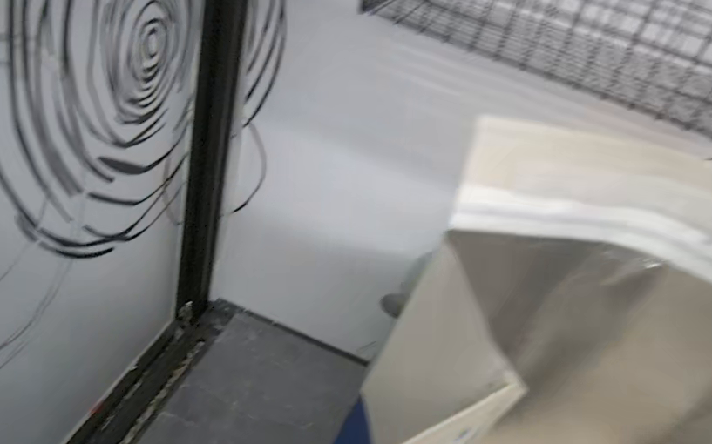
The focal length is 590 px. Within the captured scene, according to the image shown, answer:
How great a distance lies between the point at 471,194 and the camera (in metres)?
0.202

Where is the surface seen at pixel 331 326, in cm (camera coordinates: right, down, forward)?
(-2.8, 10.5, 61.0)

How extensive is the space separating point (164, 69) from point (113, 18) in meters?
0.079

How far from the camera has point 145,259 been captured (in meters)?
0.512

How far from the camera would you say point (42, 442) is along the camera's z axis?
0.410 m

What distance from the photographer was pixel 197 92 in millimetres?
523

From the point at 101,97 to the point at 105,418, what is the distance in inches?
10.23

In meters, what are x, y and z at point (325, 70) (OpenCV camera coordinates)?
(-0.031, -0.118, 0.538)

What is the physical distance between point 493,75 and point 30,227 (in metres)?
0.364

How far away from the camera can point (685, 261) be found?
211mm

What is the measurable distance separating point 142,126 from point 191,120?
82mm

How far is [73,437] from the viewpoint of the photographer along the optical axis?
1.480ft

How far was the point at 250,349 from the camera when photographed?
21.52 inches

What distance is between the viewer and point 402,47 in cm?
51.7

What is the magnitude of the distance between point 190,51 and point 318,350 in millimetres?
281

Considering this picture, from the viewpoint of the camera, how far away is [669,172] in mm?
207

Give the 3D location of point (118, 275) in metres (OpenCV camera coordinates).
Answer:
(-0.202, 0.042, 0.470)

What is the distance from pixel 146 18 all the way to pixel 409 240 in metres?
0.288
